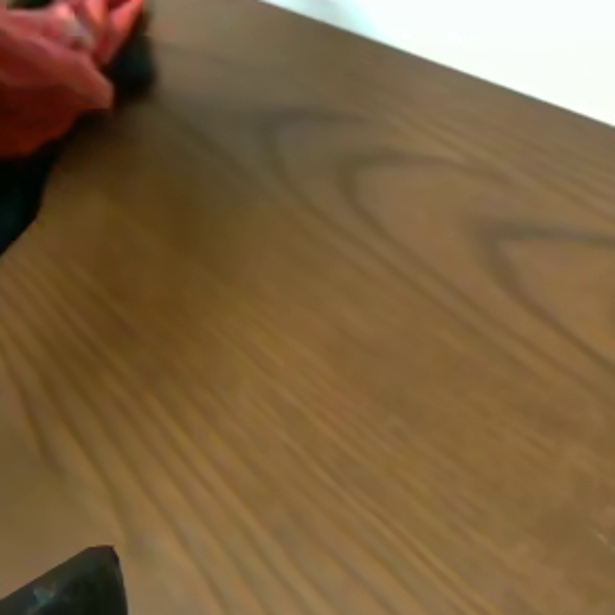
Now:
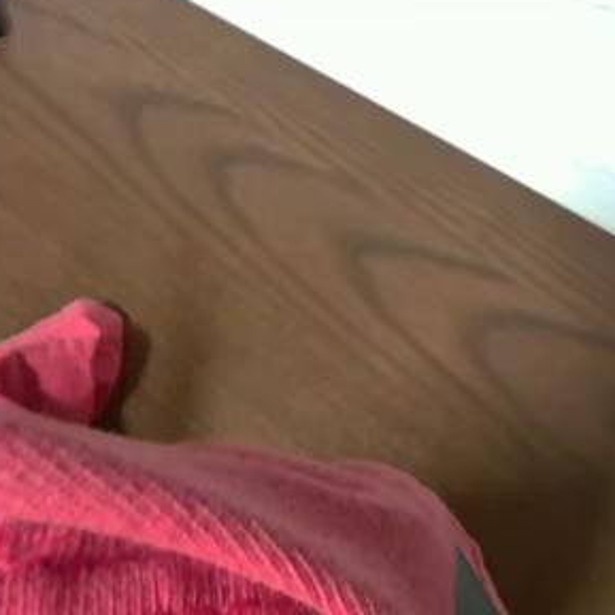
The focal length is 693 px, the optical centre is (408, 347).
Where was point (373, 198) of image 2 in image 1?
[511, 184]
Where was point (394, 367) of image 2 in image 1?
[542, 358]
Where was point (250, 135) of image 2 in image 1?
[381, 137]
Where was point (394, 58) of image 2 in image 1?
[526, 33]
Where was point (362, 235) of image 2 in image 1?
[501, 222]
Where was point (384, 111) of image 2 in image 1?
[519, 97]
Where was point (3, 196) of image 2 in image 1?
[151, 220]
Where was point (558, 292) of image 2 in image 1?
out of view
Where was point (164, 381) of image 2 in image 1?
[297, 386]
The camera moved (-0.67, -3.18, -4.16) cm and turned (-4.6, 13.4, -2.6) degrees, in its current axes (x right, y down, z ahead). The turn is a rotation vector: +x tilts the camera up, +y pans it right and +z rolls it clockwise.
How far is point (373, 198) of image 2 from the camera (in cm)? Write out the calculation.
In image 1: (511, 184)
Lens distortion: small
With the camera's turn undone = (511, 184) rotated by (4.6, -13.4, 2.6) degrees = (357, 127)
Disparity in y = 127 - 198 = -71 px
Pixels from centre = 127 - 347 = -220 px
Depth = (focal length * move down - pixels from centre * move ahead) / disparity = (693 * (-3.18) - (-220) * (-4.16)) / (-71) = (-2203.74 - 915.2) / (-71) = -3118.94 / (-71) = 43.9 cm
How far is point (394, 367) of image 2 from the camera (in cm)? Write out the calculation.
In image 1: (542, 358)
Lens distortion: small
With the camera's turn undone = (542, 358) rotated by (4.6, -13.4, 2.6) degrees = (379, 305)
Disparity in y = 305 - 367 = -62 px
Pixels from centre = 305 - 347 = -42 px
Depth = (focal length * move down - pixels from centre * move ahead) / disparity = (693 * (-3.18) - (-42) * (-4.16)) / (-62) = (-2203.74 - 174.72) / (-62) = -2378.46 / (-62) = 38.4 cm
